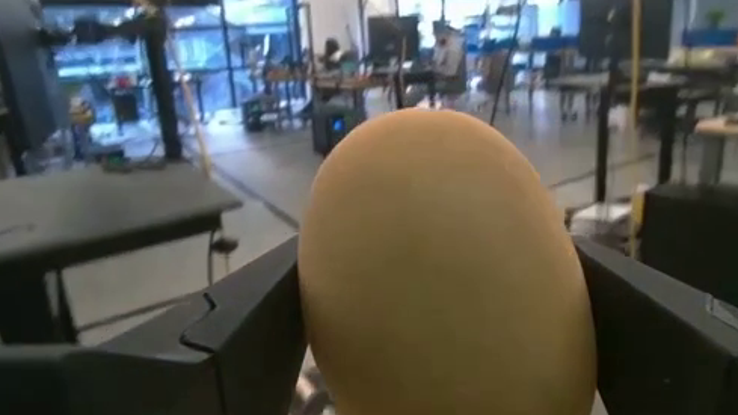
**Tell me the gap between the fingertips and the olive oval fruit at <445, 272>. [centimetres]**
About 2.9 centimetres straight-line.

